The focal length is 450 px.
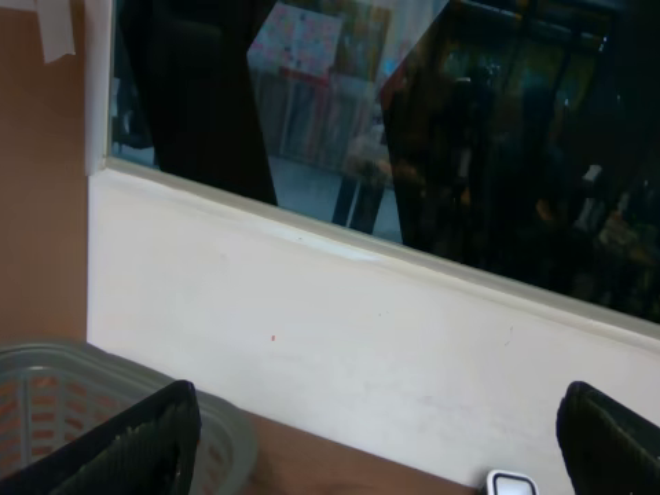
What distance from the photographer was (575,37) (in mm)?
541

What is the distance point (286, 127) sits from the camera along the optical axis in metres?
0.677

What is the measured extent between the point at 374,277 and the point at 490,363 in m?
0.226

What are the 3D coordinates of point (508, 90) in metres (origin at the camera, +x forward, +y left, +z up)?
(0.583, -0.242, 0.214)

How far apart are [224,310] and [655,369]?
67.6 centimetres

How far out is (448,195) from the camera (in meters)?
0.649

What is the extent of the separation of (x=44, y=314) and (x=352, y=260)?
484 millimetres

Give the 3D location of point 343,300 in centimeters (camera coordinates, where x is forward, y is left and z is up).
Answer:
(70.7, -2.2, -8.3)

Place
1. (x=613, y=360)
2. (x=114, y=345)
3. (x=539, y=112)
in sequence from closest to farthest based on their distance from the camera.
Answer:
(x=539, y=112) → (x=613, y=360) → (x=114, y=345)

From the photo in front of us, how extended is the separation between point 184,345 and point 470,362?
492mm

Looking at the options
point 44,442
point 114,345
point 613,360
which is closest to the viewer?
point 44,442

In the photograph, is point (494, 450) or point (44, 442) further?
point (494, 450)

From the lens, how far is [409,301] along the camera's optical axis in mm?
678

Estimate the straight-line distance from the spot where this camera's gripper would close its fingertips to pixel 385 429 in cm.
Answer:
73.5

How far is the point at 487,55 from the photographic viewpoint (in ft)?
1.890

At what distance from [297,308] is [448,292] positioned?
0.800ft

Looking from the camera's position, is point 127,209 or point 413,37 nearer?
point 413,37

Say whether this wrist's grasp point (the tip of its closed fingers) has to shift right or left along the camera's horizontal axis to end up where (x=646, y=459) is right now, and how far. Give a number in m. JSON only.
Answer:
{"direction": "right", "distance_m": 0.038}

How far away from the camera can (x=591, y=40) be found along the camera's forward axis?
1.763ft

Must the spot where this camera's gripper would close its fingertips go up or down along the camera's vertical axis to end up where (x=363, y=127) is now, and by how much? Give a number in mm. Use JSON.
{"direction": "up", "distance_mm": 209}

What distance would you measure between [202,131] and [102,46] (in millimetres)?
181

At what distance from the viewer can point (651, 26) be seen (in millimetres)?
515

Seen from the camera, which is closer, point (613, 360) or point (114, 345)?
point (613, 360)

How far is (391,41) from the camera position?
0.602m

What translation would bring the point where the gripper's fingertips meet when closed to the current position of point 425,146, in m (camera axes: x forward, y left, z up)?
(0.540, -0.130, 0.180)

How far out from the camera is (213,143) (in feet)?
2.348

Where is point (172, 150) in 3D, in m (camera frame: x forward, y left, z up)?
(0.737, 0.248, 0.154)
